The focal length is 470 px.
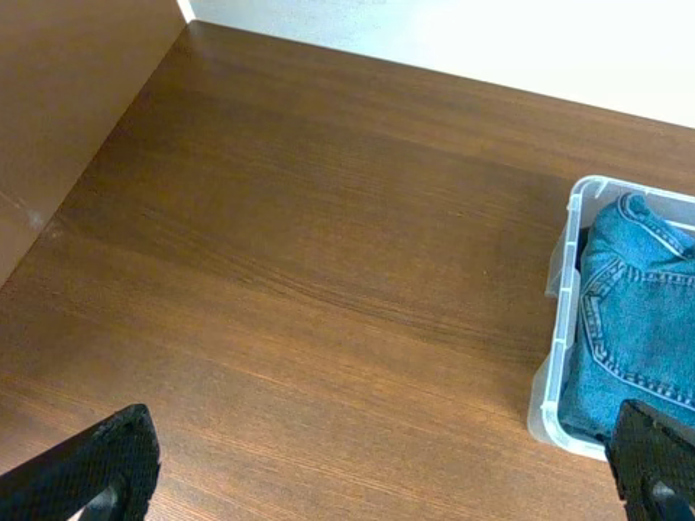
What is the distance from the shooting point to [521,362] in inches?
20.79

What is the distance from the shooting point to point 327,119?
2.325 ft

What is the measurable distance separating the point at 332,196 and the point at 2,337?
1.435 ft

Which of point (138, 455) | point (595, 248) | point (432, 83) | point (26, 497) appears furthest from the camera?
point (432, 83)

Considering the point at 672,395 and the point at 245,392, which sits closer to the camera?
the point at 672,395

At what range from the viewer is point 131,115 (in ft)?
2.442

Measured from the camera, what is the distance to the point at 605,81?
0.643 m

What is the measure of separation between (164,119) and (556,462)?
70.4 centimetres

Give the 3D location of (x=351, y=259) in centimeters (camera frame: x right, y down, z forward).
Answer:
(0.6, -0.1, 60.5)

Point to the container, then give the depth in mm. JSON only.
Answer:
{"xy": [562, 290], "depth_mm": 423}

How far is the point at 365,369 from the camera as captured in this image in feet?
1.779

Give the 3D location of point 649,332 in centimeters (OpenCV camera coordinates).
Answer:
(29.8, 7.1, 43.7)

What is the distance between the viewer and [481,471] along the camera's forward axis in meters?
0.484

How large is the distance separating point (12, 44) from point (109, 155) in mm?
179

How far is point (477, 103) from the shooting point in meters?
0.700

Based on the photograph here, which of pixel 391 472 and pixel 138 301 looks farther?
pixel 138 301

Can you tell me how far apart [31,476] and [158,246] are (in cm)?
60.6

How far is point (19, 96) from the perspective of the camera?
584mm
